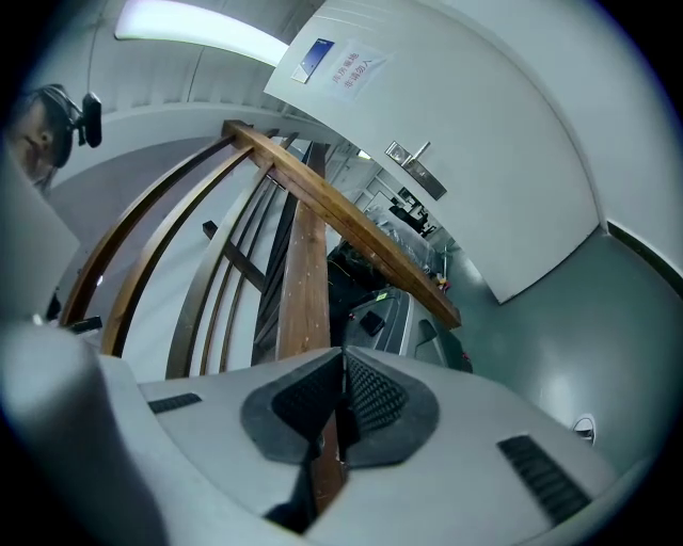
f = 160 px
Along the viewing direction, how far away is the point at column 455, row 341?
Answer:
29.1 inches
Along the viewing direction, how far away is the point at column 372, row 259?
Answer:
39.7 inches
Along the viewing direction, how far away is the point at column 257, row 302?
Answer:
71.9 inches
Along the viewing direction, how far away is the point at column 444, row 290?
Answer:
54.4 inches
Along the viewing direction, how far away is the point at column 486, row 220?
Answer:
24.7 inches
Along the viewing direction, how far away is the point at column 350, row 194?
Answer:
162.0 inches
